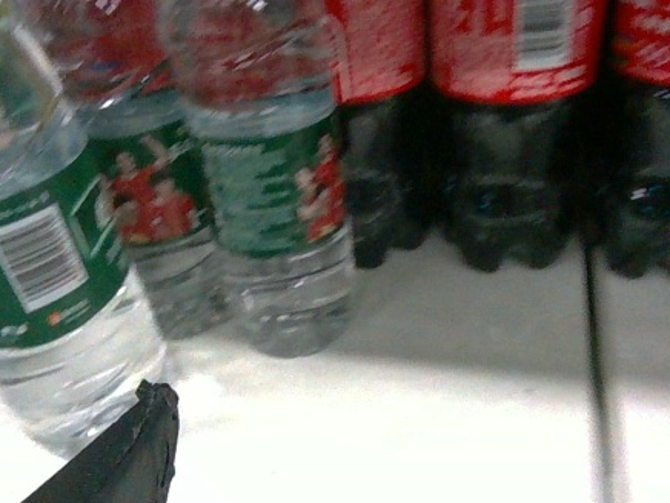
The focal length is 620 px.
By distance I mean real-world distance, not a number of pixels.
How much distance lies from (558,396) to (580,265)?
9.5cm

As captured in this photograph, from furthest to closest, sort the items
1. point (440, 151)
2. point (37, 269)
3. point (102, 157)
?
1. point (440, 151)
2. point (102, 157)
3. point (37, 269)

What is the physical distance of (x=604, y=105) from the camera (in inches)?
10.88

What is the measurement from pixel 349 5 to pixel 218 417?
18.5 cm

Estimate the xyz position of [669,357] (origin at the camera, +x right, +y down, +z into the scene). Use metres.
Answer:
(0.144, 0.046, 0.256)

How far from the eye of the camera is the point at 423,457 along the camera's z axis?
24.0 centimetres

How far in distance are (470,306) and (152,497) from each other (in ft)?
0.79

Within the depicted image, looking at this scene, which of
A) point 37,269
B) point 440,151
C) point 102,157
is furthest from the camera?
point 440,151

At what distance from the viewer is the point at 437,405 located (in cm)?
26.1

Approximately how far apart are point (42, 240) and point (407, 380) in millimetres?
158

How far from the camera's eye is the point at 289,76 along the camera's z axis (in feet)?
0.74

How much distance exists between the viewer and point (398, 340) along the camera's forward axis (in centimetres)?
29.6

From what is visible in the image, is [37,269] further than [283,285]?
No

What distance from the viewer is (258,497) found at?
0.769 feet

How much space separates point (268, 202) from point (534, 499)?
0.15 m

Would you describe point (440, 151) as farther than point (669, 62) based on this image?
Yes

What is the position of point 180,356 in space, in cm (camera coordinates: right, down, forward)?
(-7.5, 5.1, 30.3)

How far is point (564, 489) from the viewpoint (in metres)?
0.22

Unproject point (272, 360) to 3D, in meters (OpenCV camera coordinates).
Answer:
(-0.029, 0.052, 0.293)

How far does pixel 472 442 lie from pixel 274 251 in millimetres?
112

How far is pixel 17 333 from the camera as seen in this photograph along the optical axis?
0.21 metres

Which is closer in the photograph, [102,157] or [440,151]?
[102,157]

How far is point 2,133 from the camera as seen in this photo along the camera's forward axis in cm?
18.7
